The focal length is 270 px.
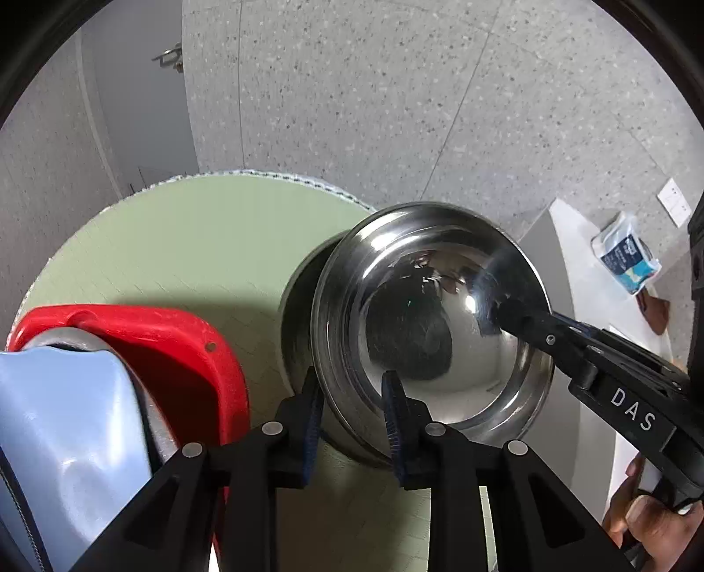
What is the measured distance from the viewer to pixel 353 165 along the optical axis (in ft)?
2.549

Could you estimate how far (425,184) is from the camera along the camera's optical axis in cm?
76.2

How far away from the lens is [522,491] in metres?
0.048

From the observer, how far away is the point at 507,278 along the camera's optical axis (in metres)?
0.168

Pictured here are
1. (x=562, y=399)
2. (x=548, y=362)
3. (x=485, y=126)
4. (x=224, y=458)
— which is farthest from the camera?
(x=485, y=126)

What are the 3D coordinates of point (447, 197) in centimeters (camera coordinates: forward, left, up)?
(77.5, -28.9, 33.4)

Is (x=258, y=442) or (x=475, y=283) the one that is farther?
(x=475, y=283)

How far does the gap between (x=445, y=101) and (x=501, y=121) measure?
156 mm

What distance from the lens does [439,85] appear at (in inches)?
19.38

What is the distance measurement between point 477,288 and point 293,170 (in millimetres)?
850

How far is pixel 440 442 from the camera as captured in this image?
0.227ft

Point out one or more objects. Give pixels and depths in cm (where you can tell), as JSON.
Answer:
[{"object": "bowl beneath", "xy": [299, 308]}, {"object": "steel bowl", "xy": [440, 317], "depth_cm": 17.2}]

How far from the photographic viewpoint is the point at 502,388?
151 millimetres

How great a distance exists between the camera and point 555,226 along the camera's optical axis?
1.878 feet

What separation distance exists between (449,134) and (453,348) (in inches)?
26.75

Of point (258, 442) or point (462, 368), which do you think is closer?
point (258, 442)

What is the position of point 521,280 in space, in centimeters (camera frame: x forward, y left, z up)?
(16.6, -11.5, 1.8)

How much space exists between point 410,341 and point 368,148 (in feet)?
2.385
